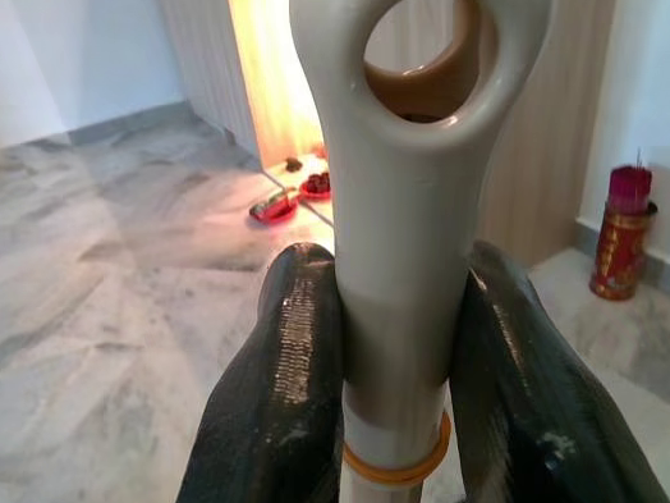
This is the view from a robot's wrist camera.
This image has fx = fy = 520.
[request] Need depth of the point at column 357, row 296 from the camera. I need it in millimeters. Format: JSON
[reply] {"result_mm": 76}
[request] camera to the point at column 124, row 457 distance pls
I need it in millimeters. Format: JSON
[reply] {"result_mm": 967}
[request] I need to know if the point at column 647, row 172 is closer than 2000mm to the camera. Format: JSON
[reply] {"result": true}
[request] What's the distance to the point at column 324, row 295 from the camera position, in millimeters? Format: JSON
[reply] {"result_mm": 76}
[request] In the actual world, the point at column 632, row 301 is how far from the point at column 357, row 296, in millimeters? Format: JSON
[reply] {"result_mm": 1242}
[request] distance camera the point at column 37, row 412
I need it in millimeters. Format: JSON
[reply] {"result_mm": 1076}
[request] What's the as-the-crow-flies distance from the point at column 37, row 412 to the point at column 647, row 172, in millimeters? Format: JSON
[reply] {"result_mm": 1306}
